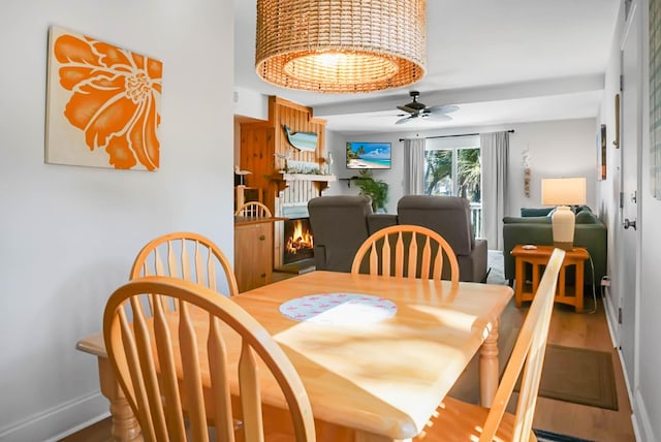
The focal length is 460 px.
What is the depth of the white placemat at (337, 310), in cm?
144.6
